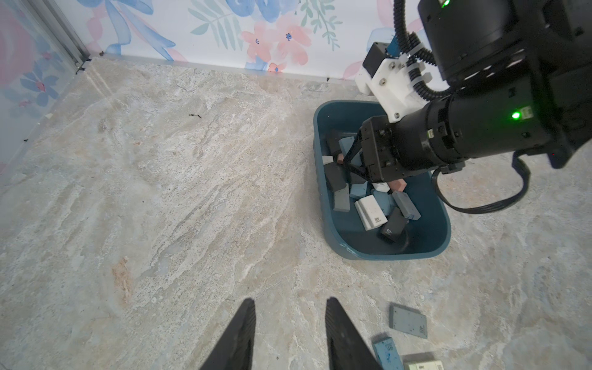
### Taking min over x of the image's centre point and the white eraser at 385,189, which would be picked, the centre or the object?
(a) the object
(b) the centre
(b) the centre

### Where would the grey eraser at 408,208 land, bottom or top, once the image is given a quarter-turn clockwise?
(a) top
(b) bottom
(b) bottom

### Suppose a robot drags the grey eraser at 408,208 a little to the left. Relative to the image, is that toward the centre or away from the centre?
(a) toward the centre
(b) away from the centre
(a) toward the centre

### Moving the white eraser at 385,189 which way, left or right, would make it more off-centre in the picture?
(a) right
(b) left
(a) right

